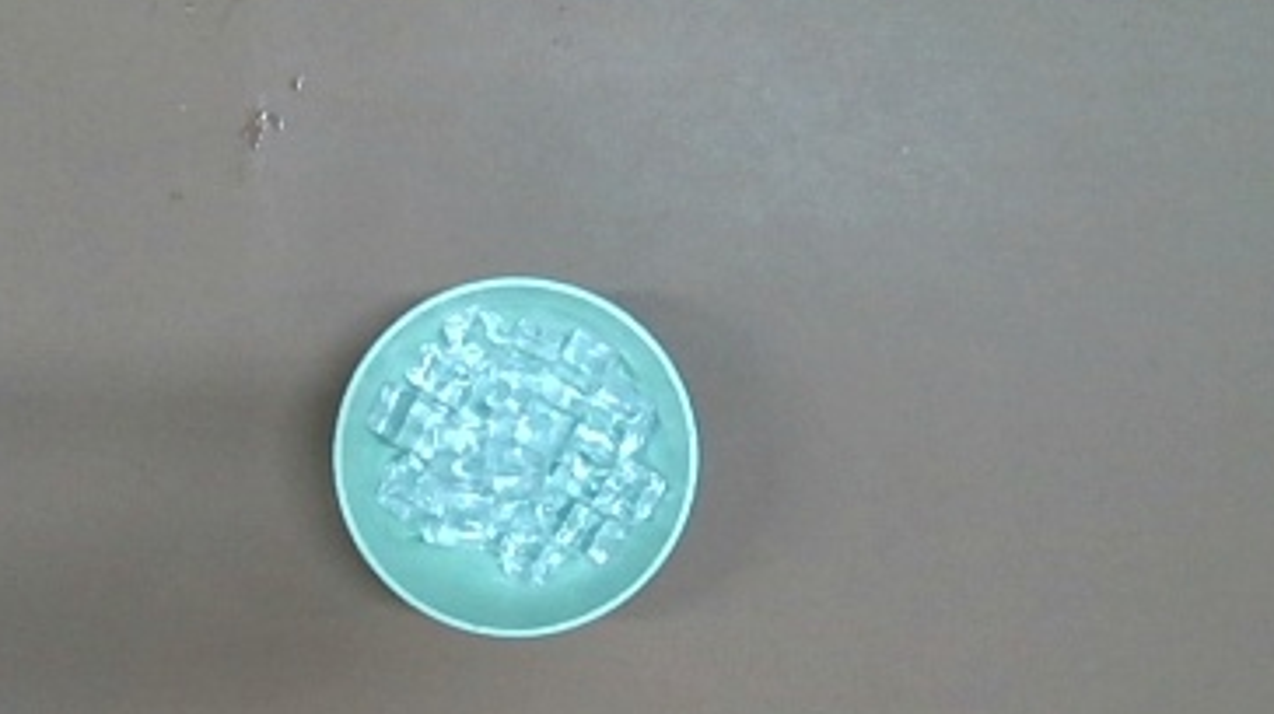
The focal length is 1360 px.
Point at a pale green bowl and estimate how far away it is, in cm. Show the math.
Position in the image: (453, 586)
Edge pixels: (334, 456), (698, 456)
Span in the image = 698 − 334 = 364 px
Real span ≈ 13.5 cm
Distance from the camera = focal length × real span / span in the image = 1360 × 13.5 / 364 = 50.4 cm
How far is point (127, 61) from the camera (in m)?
0.521
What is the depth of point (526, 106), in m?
0.520
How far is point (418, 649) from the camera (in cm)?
56.7
